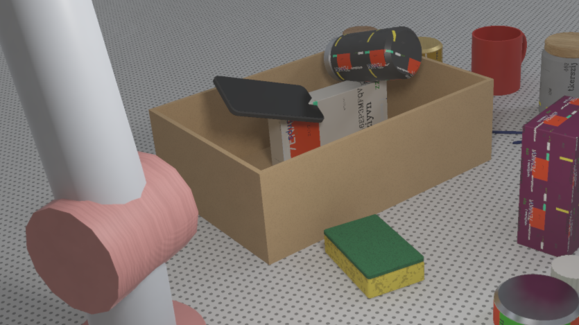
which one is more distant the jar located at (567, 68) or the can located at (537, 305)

Checking the jar located at (567, 68) against the can located at (537, 305), the farther from the camera turns out to be the jar.

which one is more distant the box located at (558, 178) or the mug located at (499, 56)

Checking the box located at (558, 178) against the mug located at (499, 56), the farther from the camera turns out to be the mug.

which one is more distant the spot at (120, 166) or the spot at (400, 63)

Checking the spot at (120, 166) against the spot at (400, 63), the farther from the camera turns out to be the spot at (400, 63).

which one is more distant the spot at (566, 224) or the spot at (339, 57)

Checking the spot at (566, 224) against the spot at (339, 57), the farther from the camera turns out to be the spot at (339, 57).

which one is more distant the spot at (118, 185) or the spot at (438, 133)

Checking the spot at (118, 185) against the spot at (438, 133), the farther from the camera turns out to be the spot at (438, 133).

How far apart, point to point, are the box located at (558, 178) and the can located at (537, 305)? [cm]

A string stretched from the box located at (558, 178) to the can located at (537, 305) would measure 15.9 cm.

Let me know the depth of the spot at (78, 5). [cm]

Along the camera's viewing axis, the spot at (78, 5) is 67.3 cm out.

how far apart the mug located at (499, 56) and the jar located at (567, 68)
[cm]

As the crow flies, the mug located at (499, 56) to the jar located at (567, 68) is 14.7 cm.

